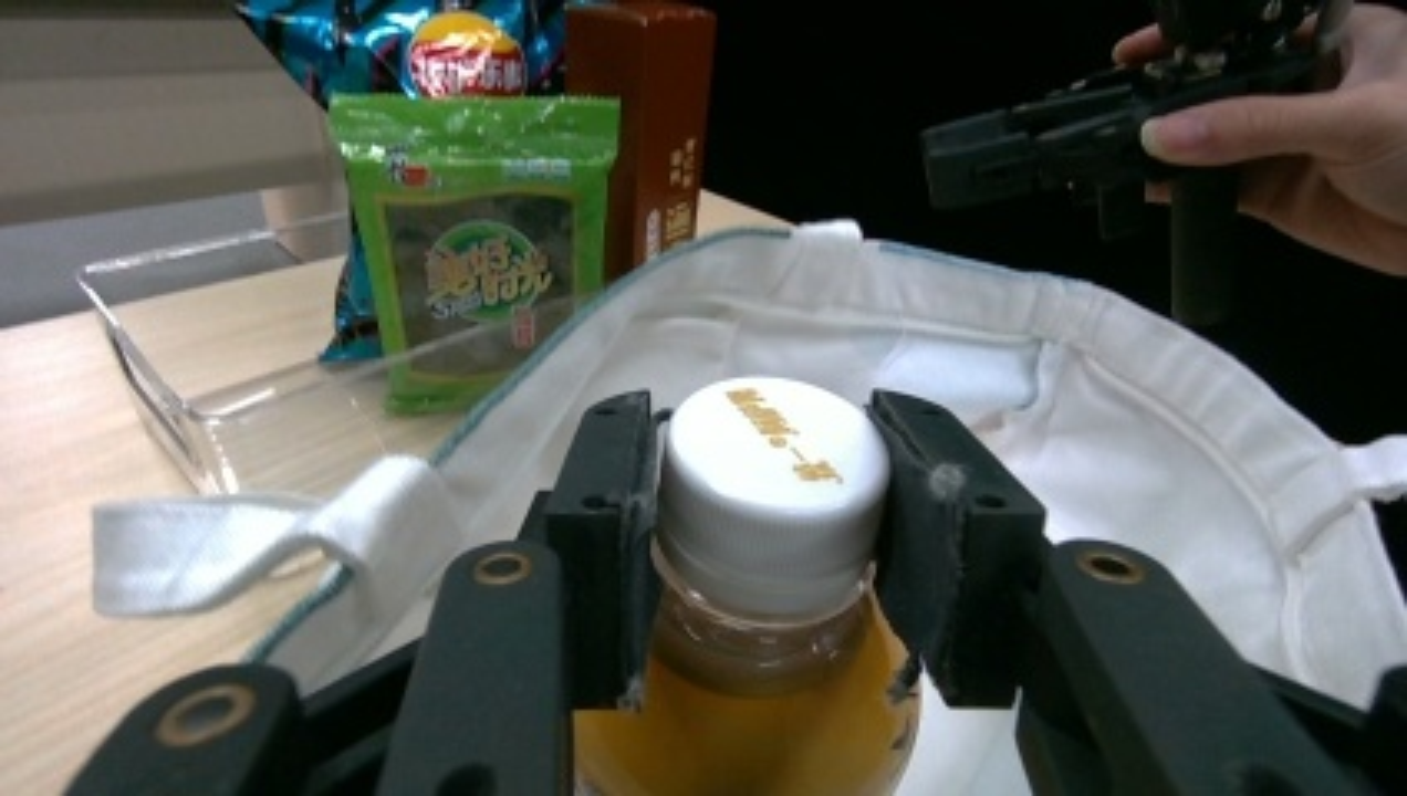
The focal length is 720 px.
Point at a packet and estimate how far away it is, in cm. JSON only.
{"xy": [476, 170], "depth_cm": 30.1}
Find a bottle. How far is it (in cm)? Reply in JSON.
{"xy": [774, 718], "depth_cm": 8.5}
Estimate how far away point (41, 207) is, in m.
1.254
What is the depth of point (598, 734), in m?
0.092
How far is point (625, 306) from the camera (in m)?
0.192
